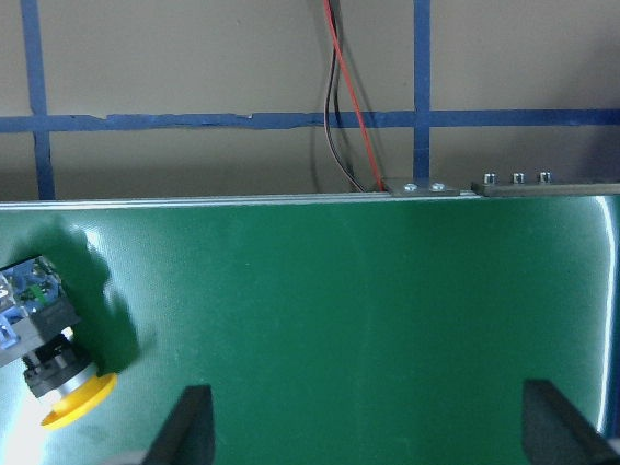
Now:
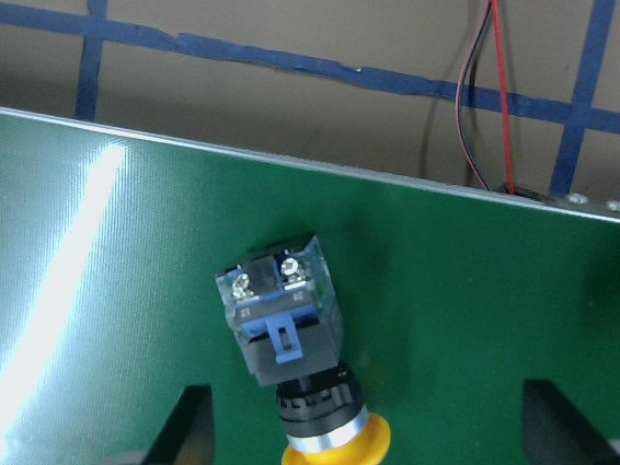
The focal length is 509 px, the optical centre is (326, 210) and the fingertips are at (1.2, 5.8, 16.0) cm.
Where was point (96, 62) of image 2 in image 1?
[47, 150]
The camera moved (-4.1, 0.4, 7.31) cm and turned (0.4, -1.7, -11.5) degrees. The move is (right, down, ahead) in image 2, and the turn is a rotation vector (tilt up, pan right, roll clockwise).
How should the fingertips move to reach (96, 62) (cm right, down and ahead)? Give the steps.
Same point in image 1: (47, 150)
Lens distortion: small
Corrected for the turn = (47, 150) rotated by (-0.4, 1.7, 11.5) degrees = (83, 102)
Shift in y = 102 − 62 = 40 px
Pixels from centre = 102 − 210 = -108 px
Depth = (focal length × move down − pixels from centre × move ahead) / shift = (509 × 0.4 − (-108) × 7.31) / 40 = (203.6 − (-789.48)) / 40 = 993.08 / 40 = 24.8 cm
Right of the camera = (x − centre x) × depth / focal length = (96 − 326) × 24.8 / 509 = -11.2 cm
Down from the camera = (y − centre y) × depth / focal length = (62 − 210) × 24.8 / 509 = -7.2 cm
From the fingertips = (right, down, depth) − fingertips = (-11.2, -7.2, 24.8) − (1.2, 5.8, 16.0) = (-12.4, -13.0, 8.8) cm
Between the fingers? no
